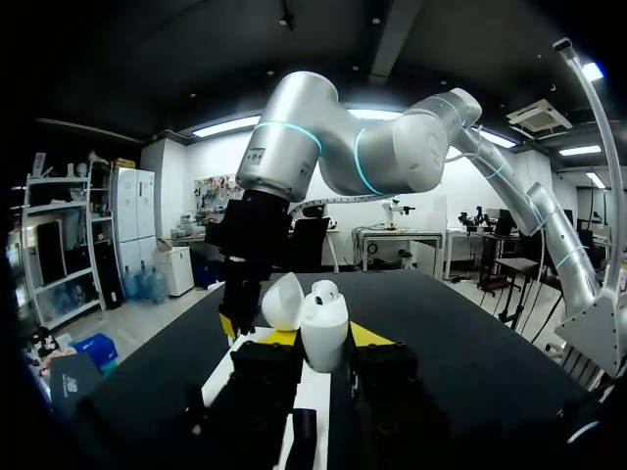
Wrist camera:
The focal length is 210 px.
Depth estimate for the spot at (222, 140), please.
297 cm
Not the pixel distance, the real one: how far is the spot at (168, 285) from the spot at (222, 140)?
256 cm
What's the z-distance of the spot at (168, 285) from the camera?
205 cm
